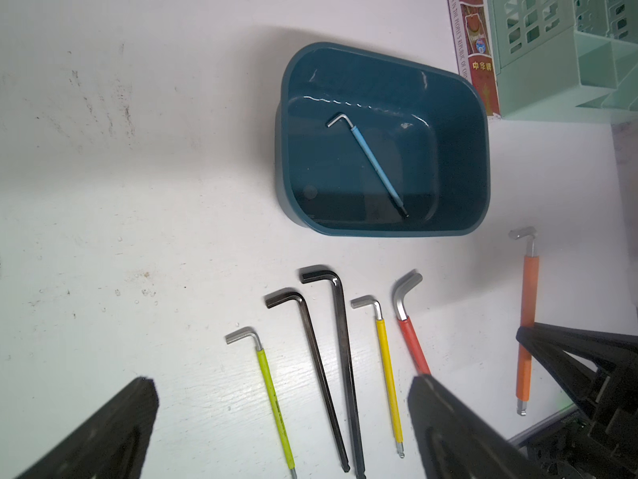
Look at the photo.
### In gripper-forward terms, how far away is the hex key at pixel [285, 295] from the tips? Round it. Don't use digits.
sixteen centimetres

